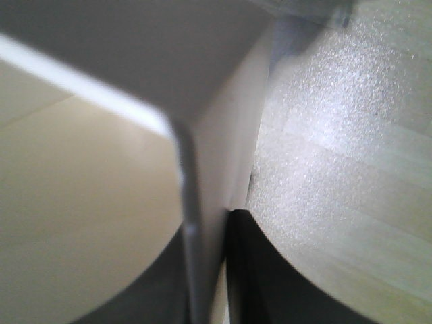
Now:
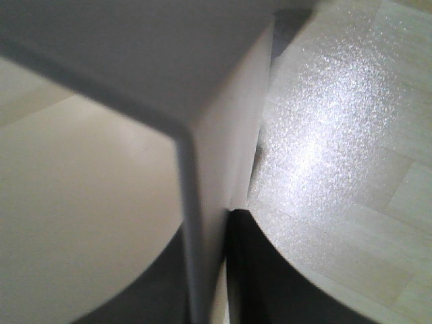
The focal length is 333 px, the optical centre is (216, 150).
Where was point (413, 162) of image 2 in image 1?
out of view
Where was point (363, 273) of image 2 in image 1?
[406, 204]
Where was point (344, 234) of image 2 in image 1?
[385, 163]
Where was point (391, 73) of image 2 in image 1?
out of view
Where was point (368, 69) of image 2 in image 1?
out of view
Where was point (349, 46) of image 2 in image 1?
out of view
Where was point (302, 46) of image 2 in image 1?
out of view
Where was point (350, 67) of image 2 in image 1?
out of view
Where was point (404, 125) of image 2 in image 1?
out of view
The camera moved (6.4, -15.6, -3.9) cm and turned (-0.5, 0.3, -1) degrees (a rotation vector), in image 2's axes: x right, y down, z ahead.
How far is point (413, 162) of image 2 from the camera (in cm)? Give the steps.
In image 1: out of view, so can't triangulate
Depth ≈ 66.5 cm
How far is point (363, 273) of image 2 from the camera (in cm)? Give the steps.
In image 1: (406, 204)
Lens distortion: small
Corrected for the turn = (406, 204) rotated by (0.5, -0.3, 1) degrees = (402, 204)
Parallax in y = 204 − 273 = -69 px
Pixels from centre = 204 − 150 = 54 px
Depth = (focal length × move down − pixels from centre × move ahead) ÷ parallax = (333 × (-15.6) − 54 × (-3.9)) ÷ (-69) = (-5194.8 − (-210.6)) ÷ (-69) = -4984.2 ÷ (-69) = 72.2 cm
